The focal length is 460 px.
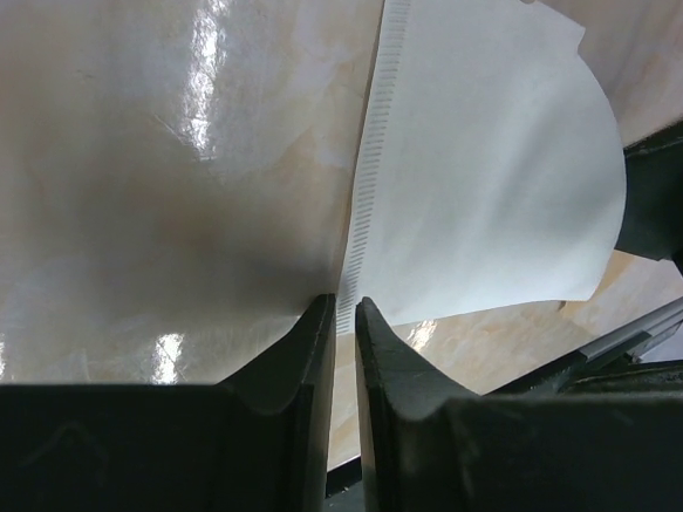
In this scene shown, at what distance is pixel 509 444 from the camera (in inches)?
1.23

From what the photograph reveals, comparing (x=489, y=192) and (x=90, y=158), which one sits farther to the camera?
(x=489, y=192)

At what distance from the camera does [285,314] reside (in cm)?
14.2

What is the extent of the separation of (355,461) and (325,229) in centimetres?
15.4

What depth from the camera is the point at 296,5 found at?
3.68 inches

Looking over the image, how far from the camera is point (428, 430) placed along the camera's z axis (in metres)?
0.042

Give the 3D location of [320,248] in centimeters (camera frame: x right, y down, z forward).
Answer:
(-0.6, -0.2, 13.5)

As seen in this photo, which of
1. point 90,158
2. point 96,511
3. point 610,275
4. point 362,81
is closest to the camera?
point 96,511

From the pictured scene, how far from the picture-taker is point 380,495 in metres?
0.066

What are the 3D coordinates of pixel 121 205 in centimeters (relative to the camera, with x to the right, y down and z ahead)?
(-4.5, -1.0, 9.3)

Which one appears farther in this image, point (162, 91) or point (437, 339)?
point (437, 339)

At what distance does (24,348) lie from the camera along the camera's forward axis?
0.317 ft

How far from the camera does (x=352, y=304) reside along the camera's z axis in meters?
0.157

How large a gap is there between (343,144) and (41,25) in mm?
69

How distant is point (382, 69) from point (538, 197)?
4.48 inches

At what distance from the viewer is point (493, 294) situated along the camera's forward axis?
22.3cm

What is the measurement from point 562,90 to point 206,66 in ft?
0.449
